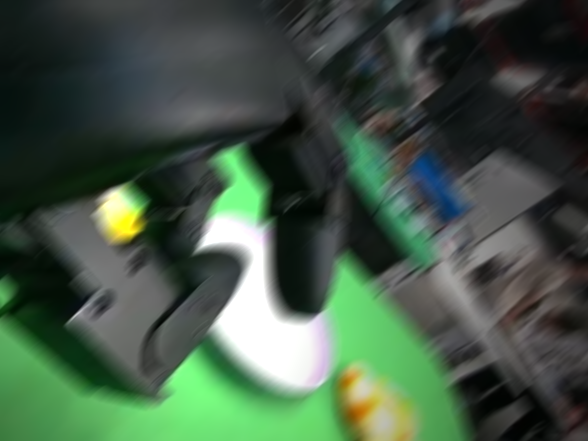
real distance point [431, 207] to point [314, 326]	0.87 metres.
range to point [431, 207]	1.17 metres.
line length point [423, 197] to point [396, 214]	0.13 metres.
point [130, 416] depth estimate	0.21 metres.
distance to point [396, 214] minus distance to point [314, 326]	0.69 metres.
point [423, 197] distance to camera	1.17 metres.
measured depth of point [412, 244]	1.14 metres.
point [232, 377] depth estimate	0.29 metres.
